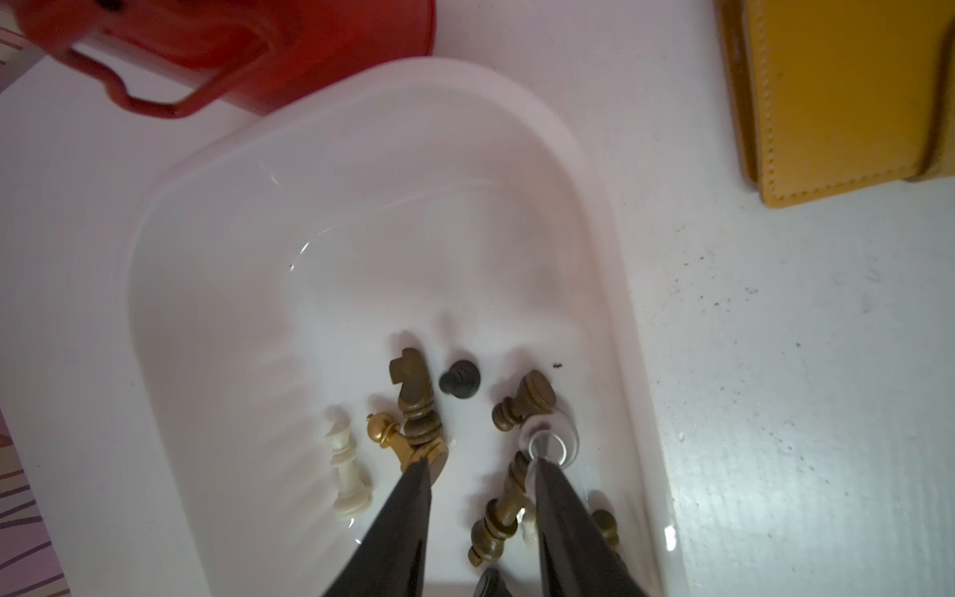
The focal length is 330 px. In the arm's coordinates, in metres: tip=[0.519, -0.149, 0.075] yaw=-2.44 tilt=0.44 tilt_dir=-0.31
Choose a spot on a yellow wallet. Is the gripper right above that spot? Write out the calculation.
Yellow wallet: pixel (840, 71)
Where the gripper would land: (506, 407)
Error right in the image ≈ 0.099 m
Error up in the image ≈ 0.110 m
Image right, in the arm's axes = (cos(yaw), sin(yaw)) = (cos(-2.44), sin(-2.44)) = (-0.764, -0.645)
Image up, in the arm's axes = (-sin(yaw), cos(yaw)) = (0.645, -0.764)
Move = error right × image right + error up × image up = 0.099 × (-0.764, -0.645) + 0.110 × (0.645, -0.764) = (-0.005, -0.148) m
Target = tip + move = (0.519, -0.149) + (-0.005, -0.148) = (0.514, -0.297) m
Length of the move = √((-0.005)² + (-0.148)²) = 0.148 m
Lined up (within 0.02 m)? 0.148 ≥ 0.02, so no
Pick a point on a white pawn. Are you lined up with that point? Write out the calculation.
White pawn: pixel (353, 502)
Where the gripper would land: (506, 407)
Error right in the image ≈ -0.079 m
Error up in the image ≈ -0.056 m
Image right, in the arm's axes = (cos(yaw), sin(yaw)) = (cos(-2.44), sin(-2.44)) = (-0.764, -0.645)
Image up, in the arm's axes = (-sin(yaw), cos(yaw)) = (0.645, -0.764)
Move = error right × image right + error up × image up = -0.079 × (-0.764, -0.645) + (-0.056) × (0.645, -0.764) = (0.024, 0.094) m
Target = tip + move = (0.519, -0.149) + (0.024, 0.094) = (0.543, -0.055) m
Length of the move = √(0.024² + 0.094²) = 0.097 m
Lined up (within 0.02 m)? 0.097 ≥ 0.02, so no
